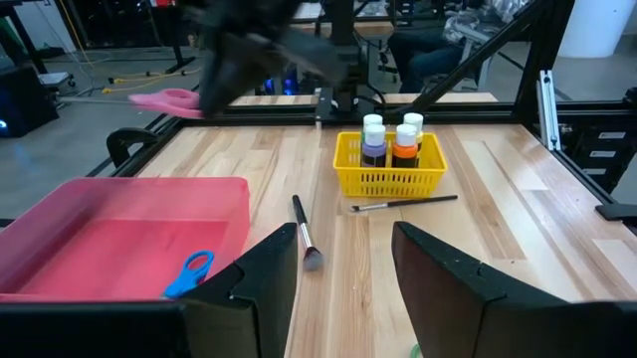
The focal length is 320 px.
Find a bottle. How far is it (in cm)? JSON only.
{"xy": [374, 145], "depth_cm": 43.7}
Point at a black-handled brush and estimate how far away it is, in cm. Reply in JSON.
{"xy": [313, 259], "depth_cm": 36.5}
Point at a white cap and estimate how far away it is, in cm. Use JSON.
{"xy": [405, 129], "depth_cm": 43.8}
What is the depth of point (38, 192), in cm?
206.4
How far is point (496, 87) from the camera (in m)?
2.997
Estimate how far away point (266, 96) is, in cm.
84.2
